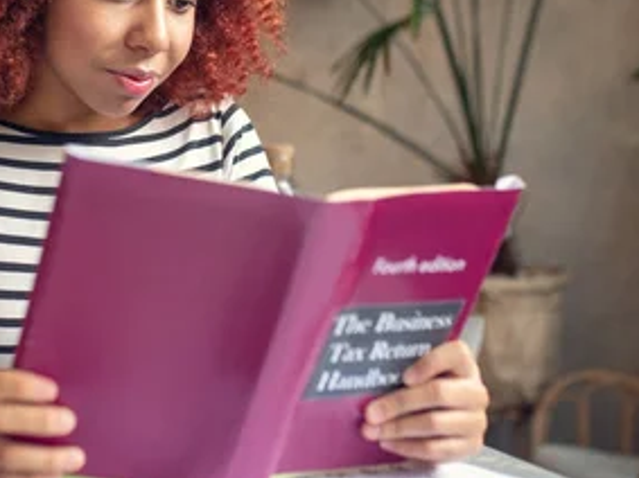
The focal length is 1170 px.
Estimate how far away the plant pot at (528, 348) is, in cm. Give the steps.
Edge pixels: (526, 268), (509, 409)
Actual span ≈ 34.8 cm
Span in the image = √((526 - 509)² + (409 - 268)²) = 142 px
Depth = focal length × actual span / span in the image = 1170 × 34.8 / 142 = 286.7 cm
